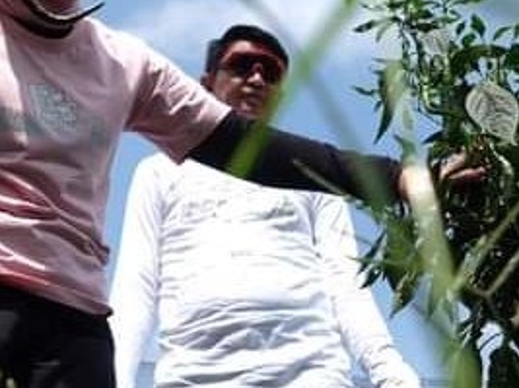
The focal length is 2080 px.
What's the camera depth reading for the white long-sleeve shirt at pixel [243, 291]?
Approximately 4.05 m
